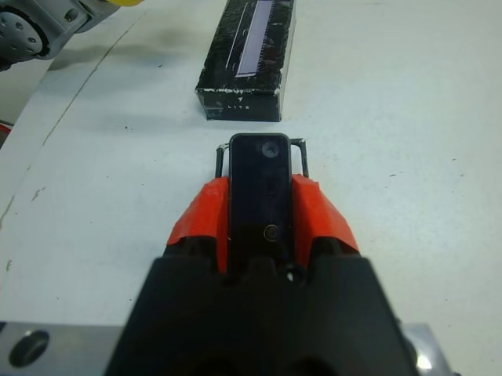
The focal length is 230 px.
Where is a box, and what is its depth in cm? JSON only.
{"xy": [241, 86], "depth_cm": 16.0}
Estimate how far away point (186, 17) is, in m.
0.24
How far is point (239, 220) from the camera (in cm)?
10.9
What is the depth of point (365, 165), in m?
0.15
